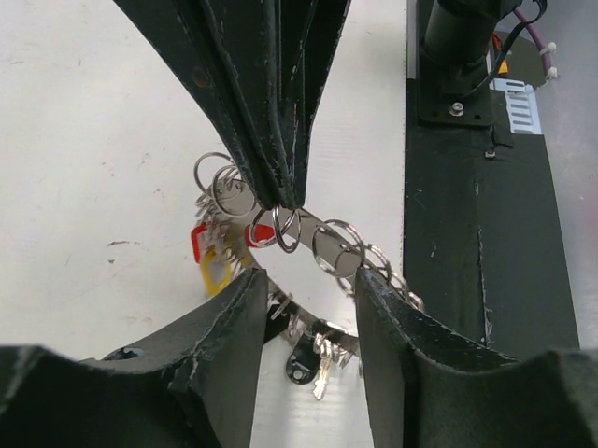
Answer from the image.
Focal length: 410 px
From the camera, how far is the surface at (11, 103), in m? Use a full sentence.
The surface at (11, 103) sits 0.406 metres from the camera.
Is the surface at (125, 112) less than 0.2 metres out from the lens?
no
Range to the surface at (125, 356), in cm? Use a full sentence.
Seen from the camera, the surface at (125, 356) lies at a depth of 7.3 centimetres.
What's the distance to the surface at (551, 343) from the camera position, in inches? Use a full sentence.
The surface at (551, 343) is at a depth of 11.3 inches.
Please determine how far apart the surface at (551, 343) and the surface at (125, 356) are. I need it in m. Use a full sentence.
The 3D distance between the surface at (551, 343) and the surface at (125, 356) comes to 0.310 metres.
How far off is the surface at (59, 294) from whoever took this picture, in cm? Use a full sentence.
The distance from the camera to the surface at (59, 294) is 31.9 centimetres.
